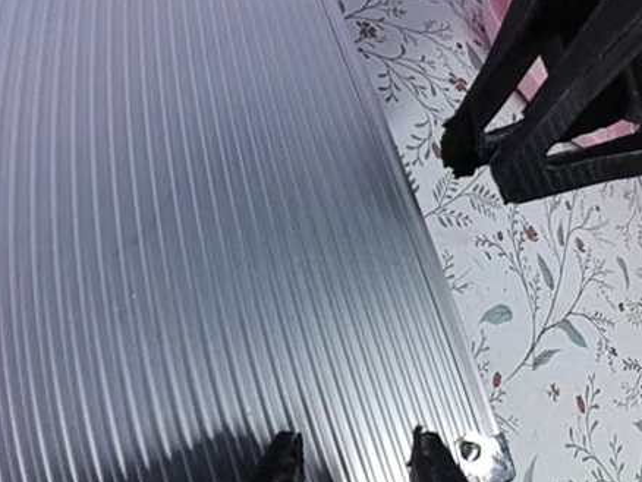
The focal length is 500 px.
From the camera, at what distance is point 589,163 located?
128 mm

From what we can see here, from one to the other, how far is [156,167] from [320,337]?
0.056 meters

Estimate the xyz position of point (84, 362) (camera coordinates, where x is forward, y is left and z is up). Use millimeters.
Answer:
(88, 46, -24)

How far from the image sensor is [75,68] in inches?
4.46

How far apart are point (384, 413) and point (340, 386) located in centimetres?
1.4

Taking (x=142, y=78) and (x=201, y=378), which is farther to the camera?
(x=142, y=78)

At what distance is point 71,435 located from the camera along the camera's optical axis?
0.267 ft

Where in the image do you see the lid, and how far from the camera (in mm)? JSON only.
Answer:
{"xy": [141, 221], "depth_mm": 107}

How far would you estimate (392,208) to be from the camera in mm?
148

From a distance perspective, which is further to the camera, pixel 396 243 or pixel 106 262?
pixel 396 243

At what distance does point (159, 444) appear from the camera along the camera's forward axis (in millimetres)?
89

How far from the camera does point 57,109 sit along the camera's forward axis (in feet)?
0.350

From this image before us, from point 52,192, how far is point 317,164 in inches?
2.87

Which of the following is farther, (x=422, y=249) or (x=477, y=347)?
(x=477, y=347)

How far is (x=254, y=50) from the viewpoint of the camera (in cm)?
14.8

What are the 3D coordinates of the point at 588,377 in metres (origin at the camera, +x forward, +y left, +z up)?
(0.258, -0.155, -0.083)

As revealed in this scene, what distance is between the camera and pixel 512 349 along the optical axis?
238mm

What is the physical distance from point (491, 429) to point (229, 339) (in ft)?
0.258
